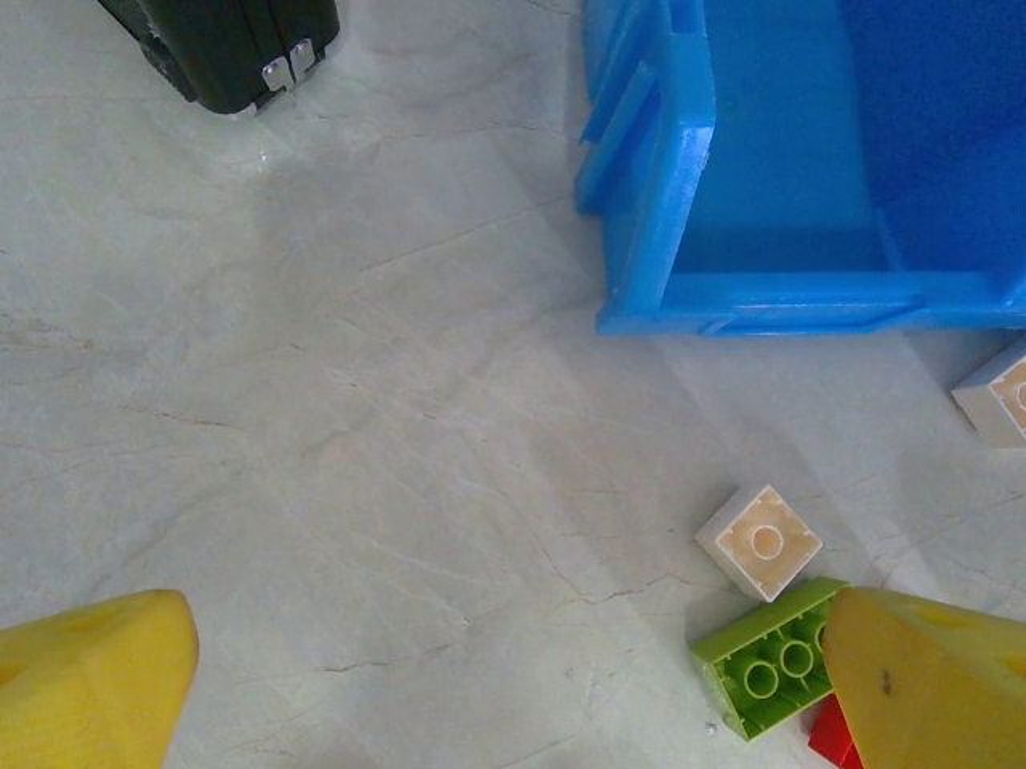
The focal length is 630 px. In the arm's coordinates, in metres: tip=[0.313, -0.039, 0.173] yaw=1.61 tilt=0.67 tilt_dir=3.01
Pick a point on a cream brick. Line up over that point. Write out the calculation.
Cream brick: pixel (760, 542)
Where the gripper would land: (452, 557)
Gap right in the image ≈ 0.116 m
Gap up in the image ≈ 0.005 m
Image right, in the arm's axes = (cos(yaw), sin(yaw)) = (cos(1.61), sin(1.61)) = (-0.039, 0.999)
Image up, in the arm's axes = (-sin(yaw), cos(yaw)) = (-0.999, -0.039)
Move = gap right × image right + gap up × image up = 0.116 × (-0.039, 0.999) + 0.005 × (-0.999, -0.039) = (-0.010, 0.116) m
New position = tip + move = (0.313, -0.039) + (-0.010, 0.116) = (0.303, 0.077) m
Distance to move = √((-0.010)² + 0.116²) = 0.116 m
Lined up to begin with (within 0.02 m)? 0.116 ≥ 0.02, so no
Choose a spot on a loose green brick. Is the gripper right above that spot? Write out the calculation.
Loose green brick: pixel (765, 673)
Where the gripper would land: (452, 557)
Gap right in the image ≈ 0.115 m
Gap up in the image ≈ -0.043 m
Image right, in the arm's axes = (cos(yaw), sin(yaw)) = (cos(1.61), sin(1.61)) = (-0.039, 0.999)
Image up, in the arm's axes = (-sin(yaw), cos(yaw)) = (-0.999, -0.039)
Move = gap right × image right + gap up × image up = 0.115 × (-0.039, 0.999) + (-0.043) × (-0.999, -0.039) = (0.038, 0.117) m
New position = tip + move = (0.313, -0.039) + (0.038, 0.117) = (0.351, 0.078) m
Distance to move = √(0.038² + 0.117²) = 0.123 m
Lined up (within 0.02 m)? 0.123 ≥ 0.02, so no
